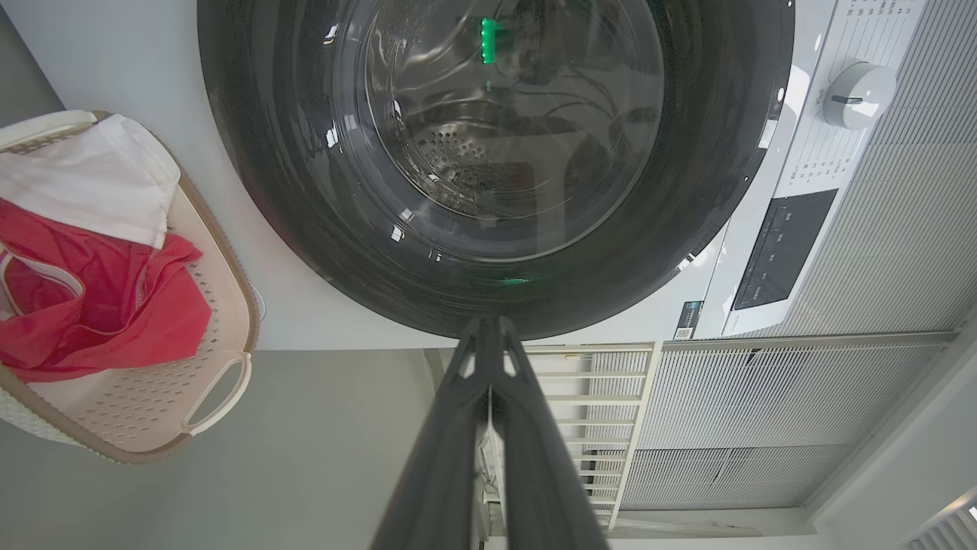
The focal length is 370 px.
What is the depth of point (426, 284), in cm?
44.5
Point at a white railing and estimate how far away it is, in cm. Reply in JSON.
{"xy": [611, 398], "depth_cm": 209.6}
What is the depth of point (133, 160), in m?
0.340
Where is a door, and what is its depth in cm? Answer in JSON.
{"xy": [305, 229], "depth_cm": 40.1}
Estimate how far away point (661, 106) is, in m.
0.338
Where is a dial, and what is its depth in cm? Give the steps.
Location: (859, 84)
Opposite edges: (850, 129), (868, 63)
Span in pixels = sqrt((868 - 850)^2 + (129 - 63)^2) = 68 px
Real span: about 5.7 cm
Distance from the camera = focal length * real span / span in pixels = 370 * 5.7 / 68 = 31.0 cm
